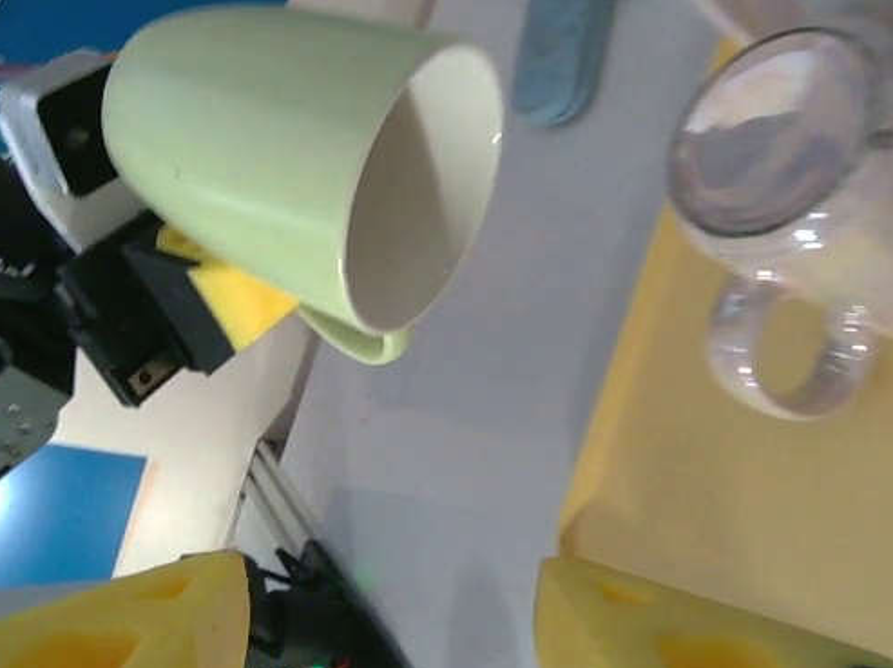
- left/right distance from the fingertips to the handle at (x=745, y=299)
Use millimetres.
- 124 mm to the right.
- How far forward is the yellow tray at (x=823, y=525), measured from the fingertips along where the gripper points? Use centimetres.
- 16.2 cm.
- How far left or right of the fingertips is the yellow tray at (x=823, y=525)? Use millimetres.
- 183 mm to the right.
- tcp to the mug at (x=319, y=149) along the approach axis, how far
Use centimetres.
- 10.1 cm.
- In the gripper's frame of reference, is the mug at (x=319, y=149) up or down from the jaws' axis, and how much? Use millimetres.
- 35 mm up.
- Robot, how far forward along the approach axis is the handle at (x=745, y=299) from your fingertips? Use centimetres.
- 15.8 cm.
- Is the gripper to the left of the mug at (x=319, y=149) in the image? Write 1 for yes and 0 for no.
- 0
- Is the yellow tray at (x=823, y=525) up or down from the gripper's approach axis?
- Down.
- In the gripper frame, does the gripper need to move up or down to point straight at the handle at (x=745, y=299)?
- Down.
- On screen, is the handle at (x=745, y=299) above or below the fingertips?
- Above.
